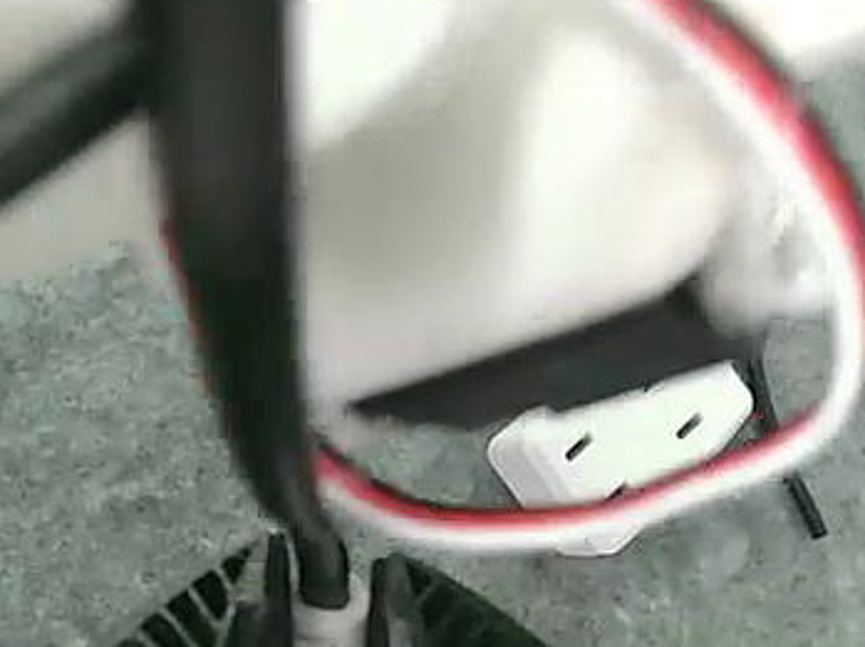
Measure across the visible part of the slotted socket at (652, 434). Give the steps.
Physical span ≈ 5.2 cm
Edge pixels: (500, 472), (750, 410)
Apparent span = √((750 − 500)² + (472 − 410)²) = 258 px
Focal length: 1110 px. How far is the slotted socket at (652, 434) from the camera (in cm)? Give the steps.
Depth = focal length × physical span / apparent span = 1110 × 5.2 / 258 = 22.4 cm
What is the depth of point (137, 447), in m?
0.222
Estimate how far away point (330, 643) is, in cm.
13.1
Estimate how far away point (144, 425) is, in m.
0.223
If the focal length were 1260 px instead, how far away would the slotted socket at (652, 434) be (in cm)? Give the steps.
Depth = focal length × physical span / apparent span = 1260 × 5.2 / 258 = 25.4 cm
